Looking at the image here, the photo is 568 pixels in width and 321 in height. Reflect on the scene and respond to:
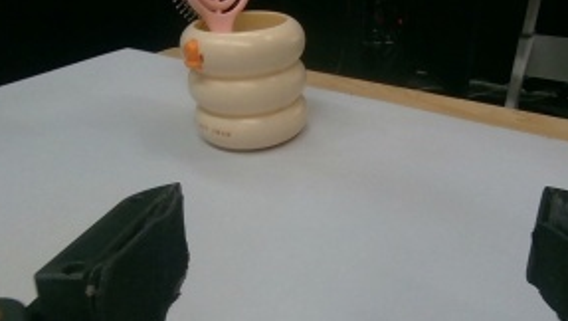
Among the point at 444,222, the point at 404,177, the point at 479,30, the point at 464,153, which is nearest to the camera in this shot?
the point at 444,222

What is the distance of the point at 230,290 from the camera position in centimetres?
24.0

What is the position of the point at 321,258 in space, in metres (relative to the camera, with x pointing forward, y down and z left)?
(0.256, 0.059, -0.023)

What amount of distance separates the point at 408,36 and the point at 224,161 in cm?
190.9

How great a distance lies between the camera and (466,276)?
234 millimetres

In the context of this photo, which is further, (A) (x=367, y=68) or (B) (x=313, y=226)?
(A) (x=367, y=68)

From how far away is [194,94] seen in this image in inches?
14.58

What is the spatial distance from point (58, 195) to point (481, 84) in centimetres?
199.7

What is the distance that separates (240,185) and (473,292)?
0.183 metres

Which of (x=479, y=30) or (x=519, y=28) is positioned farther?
(x=519, y=28)

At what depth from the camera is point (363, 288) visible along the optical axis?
233 mm

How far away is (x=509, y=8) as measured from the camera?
177.2cm

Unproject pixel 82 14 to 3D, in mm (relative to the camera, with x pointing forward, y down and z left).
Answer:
(1007, -322, 447)

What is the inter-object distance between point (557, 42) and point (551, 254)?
166.1cm

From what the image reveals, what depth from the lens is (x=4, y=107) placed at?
503 mm

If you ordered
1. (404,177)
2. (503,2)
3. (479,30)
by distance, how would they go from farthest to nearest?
(503,2) → (479,30) → (404,177)

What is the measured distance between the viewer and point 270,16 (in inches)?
15.42

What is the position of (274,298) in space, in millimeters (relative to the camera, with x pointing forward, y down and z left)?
(232, 76, 5)

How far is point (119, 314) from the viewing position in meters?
0.070

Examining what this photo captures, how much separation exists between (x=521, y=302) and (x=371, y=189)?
0.130m

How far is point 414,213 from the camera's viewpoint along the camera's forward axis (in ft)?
0.942

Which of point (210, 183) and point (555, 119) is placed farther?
point (555, 119)

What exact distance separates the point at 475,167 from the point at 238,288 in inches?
8.25
